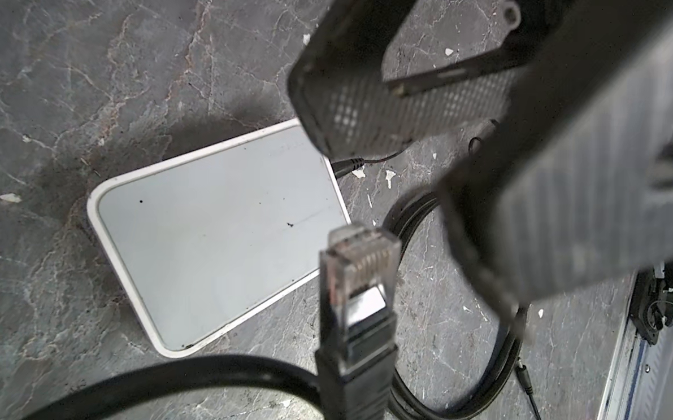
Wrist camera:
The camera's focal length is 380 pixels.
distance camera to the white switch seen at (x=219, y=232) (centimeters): 16
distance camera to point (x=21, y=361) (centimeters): 14
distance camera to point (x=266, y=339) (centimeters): 19
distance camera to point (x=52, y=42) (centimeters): 16
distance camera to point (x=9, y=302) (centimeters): 14
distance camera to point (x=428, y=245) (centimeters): 26
